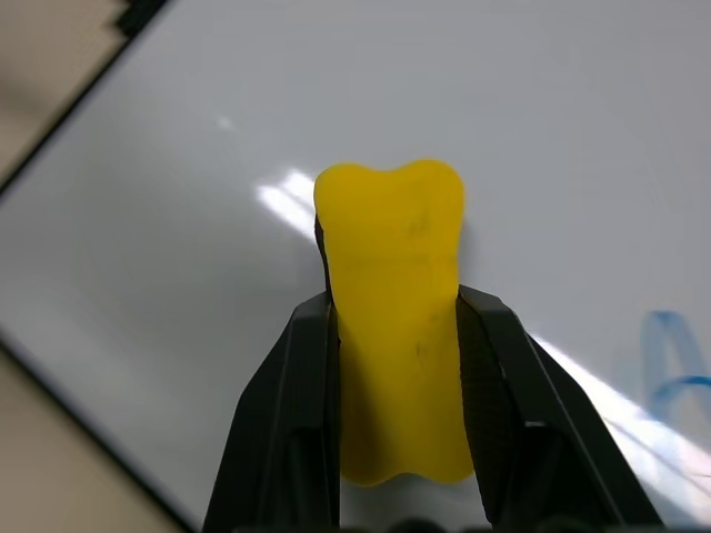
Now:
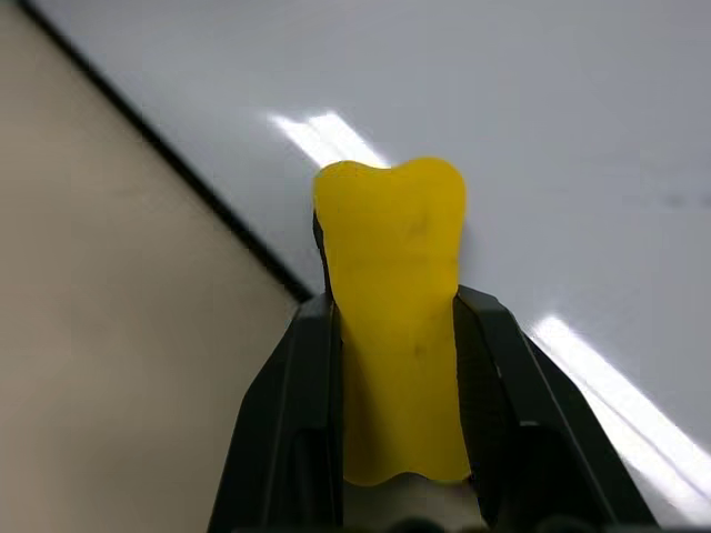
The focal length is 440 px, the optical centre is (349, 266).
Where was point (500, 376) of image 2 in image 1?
on the gripper
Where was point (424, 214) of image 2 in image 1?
moved
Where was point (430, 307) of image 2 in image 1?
moved
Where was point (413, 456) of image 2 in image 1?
moved
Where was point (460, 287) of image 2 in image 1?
on the gripper
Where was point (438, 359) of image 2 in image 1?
moved
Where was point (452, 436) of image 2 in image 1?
moved
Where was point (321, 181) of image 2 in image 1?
moved
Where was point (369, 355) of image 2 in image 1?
moved
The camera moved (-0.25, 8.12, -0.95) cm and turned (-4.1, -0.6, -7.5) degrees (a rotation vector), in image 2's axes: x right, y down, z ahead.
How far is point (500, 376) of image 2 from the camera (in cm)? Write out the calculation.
Match in image 1: it moves with the camera, so can't triangulate
Estimated depth ≈ 6.7 cm
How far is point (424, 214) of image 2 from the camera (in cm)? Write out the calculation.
Match in image 1: it moved, so can't triangulate
Estimated depth ≈ 9.7 cm
